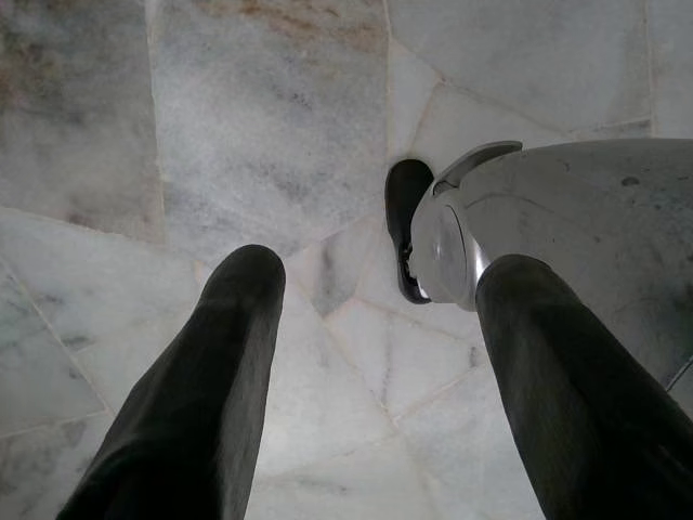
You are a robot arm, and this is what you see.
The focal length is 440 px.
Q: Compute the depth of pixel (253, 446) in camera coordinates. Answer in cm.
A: 7.7
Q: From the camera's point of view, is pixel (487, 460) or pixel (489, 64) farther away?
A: pixel (487, 460)
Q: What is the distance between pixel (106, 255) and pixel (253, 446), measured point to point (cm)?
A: 64.8
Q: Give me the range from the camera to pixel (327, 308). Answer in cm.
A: 64.5
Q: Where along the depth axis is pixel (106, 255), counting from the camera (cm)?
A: 63.1
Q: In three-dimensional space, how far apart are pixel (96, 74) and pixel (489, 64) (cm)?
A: 51.7
